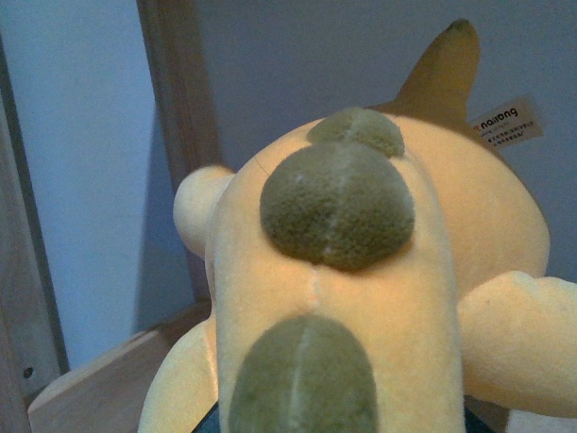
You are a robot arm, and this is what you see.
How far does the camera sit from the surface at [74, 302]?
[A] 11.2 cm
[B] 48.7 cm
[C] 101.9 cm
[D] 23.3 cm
B
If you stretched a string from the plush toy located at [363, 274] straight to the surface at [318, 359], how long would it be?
1.7 cm
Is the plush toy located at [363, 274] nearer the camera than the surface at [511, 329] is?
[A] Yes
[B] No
A
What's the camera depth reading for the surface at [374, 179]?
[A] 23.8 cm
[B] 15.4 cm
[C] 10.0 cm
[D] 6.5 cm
D
